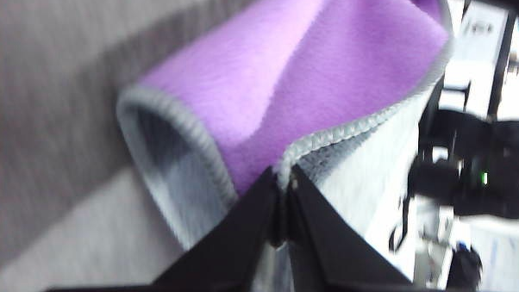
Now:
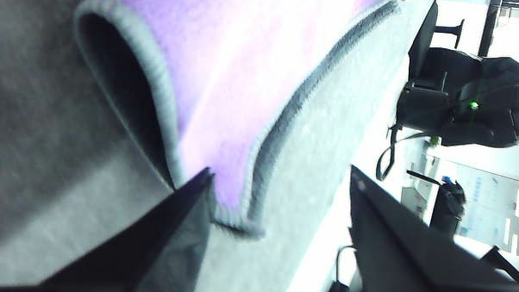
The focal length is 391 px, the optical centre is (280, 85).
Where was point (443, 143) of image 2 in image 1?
[456, 212]
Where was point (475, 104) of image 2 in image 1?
[485, 178]
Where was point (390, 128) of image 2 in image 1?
[401, 200]
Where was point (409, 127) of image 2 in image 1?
[422, 196]
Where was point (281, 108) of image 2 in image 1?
hidden
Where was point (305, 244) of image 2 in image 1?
out of view
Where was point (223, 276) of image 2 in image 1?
out of view
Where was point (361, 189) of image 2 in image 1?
on the gripper
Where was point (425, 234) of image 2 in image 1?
on the gripper
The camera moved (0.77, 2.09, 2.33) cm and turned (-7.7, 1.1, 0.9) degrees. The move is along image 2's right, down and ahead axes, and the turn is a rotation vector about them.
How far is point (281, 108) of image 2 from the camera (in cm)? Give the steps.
Match in image 1: hidden, so can't triangulate
Estimated depth ≈ 20.4 cm
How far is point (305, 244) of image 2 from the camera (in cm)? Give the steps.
Match in image 1: out of view, so can't triangulate
Estimated depth ≈ 32.3 cm
